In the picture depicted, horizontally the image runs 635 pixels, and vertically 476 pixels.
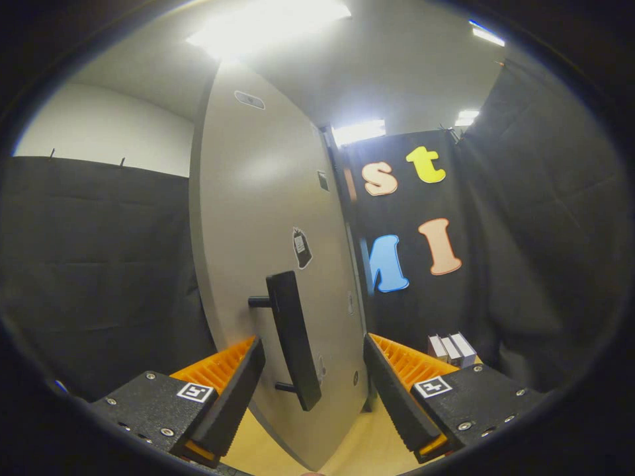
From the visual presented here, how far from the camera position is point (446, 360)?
1.163 feet

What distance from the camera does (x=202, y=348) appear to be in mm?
971

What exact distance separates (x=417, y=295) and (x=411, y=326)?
169 millimetres

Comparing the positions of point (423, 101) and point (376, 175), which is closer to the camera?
point (376, 175)

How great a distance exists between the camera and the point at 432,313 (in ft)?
2.617

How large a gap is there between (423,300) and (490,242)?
1.364ft

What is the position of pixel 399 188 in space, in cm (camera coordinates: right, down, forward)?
(40.1, -28.0, 99.1)

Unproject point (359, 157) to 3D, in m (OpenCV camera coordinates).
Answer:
(0.235, -0.521, 1.121)

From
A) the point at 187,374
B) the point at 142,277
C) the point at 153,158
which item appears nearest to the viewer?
the point at 187,374

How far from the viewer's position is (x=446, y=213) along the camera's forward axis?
2.813 feet

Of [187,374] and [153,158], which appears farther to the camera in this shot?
[153,158]

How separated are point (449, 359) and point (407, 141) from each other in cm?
117.3

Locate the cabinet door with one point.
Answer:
(262, 198)

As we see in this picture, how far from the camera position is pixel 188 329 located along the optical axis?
0.963 metres

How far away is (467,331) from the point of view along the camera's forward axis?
0.696m

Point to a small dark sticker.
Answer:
(301,248)

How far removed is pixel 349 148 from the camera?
115.8 cm

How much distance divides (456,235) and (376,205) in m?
0.417

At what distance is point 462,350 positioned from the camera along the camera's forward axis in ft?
1.119
